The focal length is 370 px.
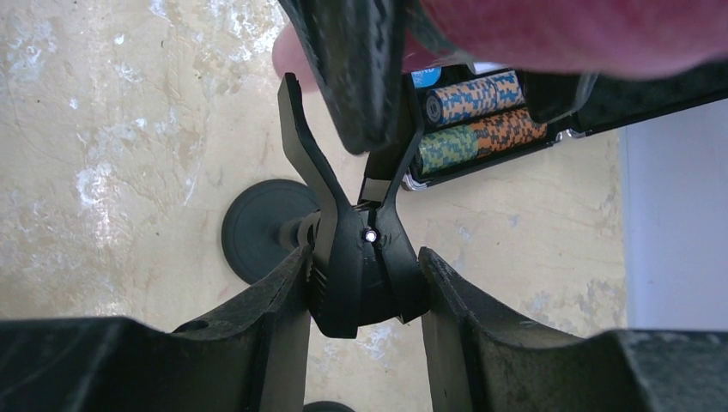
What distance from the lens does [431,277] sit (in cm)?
11.4

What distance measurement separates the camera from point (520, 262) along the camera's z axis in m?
0.456

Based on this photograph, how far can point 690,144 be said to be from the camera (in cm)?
45.3

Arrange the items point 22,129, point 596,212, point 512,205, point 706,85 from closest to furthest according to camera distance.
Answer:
point 22,129 → point 706,85 → point 512,205 → point 596,212

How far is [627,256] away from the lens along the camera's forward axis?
509 mm

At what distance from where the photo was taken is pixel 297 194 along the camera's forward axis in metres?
0.370

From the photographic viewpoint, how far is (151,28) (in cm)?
34.3

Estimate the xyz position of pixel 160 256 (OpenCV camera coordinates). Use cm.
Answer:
(-19.4, 4.2, 34.1)

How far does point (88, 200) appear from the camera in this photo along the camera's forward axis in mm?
325

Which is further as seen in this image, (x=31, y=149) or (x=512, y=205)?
(x=512, y=205)

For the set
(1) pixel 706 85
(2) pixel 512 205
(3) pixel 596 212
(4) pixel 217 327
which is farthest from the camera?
(3) pixel 596 212

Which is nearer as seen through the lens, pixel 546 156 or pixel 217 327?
pixel 217 327

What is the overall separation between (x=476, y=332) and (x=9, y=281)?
1.316 ft

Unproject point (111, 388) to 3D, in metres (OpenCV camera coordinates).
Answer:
(-0.024, 0.016, 0.034)

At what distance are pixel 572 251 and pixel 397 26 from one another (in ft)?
1.653

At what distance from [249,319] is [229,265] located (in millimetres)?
298

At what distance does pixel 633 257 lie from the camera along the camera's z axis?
512 mm

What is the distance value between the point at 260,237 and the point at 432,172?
184mm

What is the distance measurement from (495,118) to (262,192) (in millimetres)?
259

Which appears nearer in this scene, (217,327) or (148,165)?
(217,327)

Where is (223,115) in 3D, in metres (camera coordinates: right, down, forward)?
(-0.143, -0.093, 0.360)

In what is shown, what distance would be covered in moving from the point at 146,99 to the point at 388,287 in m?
0.333

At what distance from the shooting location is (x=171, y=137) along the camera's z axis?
0.346 metres
